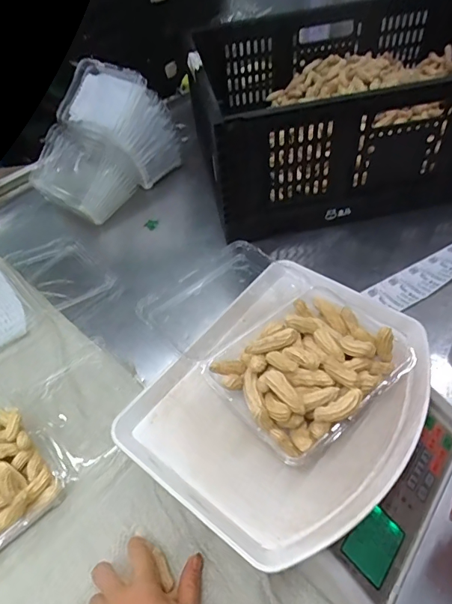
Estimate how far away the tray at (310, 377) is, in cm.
41.7
